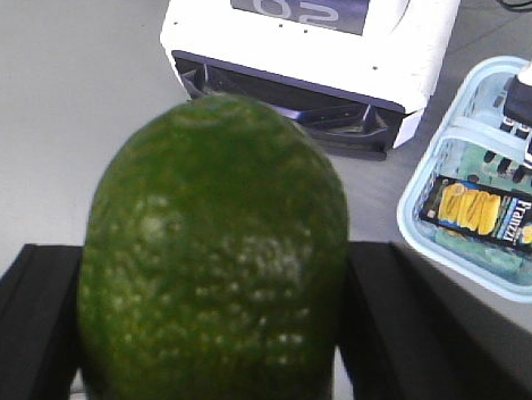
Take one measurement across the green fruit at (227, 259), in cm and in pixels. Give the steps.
Physical size: about 4.9 cm
Edge pixels: (82, 259), (345, 259)
Size in the image = 345 - 82 = 263 px
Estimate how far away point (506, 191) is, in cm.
89.2
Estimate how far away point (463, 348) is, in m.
0.082
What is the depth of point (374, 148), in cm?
100.5
